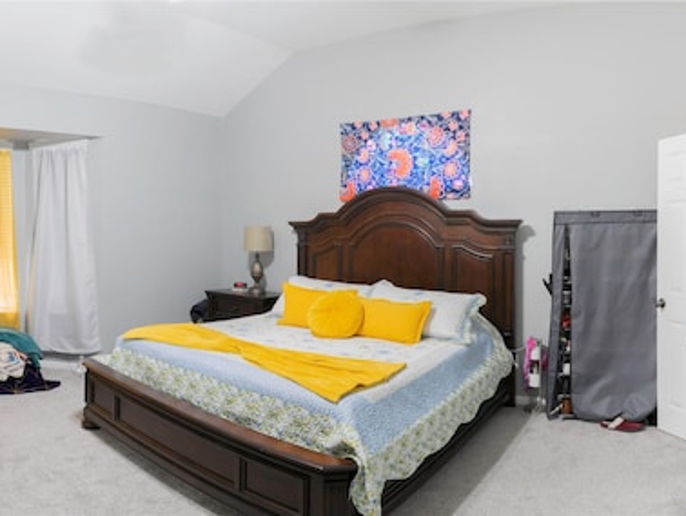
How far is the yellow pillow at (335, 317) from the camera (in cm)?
359.8
